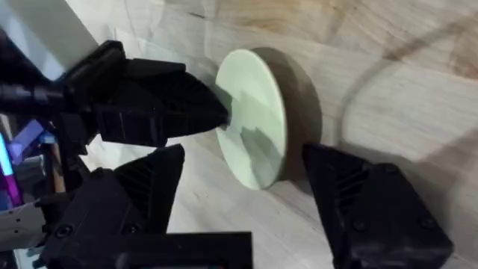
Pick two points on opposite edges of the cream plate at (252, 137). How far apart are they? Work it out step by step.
Actual size ≈ 11.0 cm
Edges: (245, 49), (256, 188)
Apparent size = sqrt((256 - 245)^2 + (188 - 49)^2) = 139 px
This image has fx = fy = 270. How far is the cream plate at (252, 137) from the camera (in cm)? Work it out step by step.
Distance = focal length * actual size / apparent size = 270 * 11.0 / 139 = 21.4 cm
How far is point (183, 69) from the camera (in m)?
0.264
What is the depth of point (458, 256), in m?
0.150
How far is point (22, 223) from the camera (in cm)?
48.7
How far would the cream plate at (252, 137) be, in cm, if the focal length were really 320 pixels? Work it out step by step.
Distance = focal length * actual size / apparent size = 320 * 11.0 / 139 = 25.3 cm
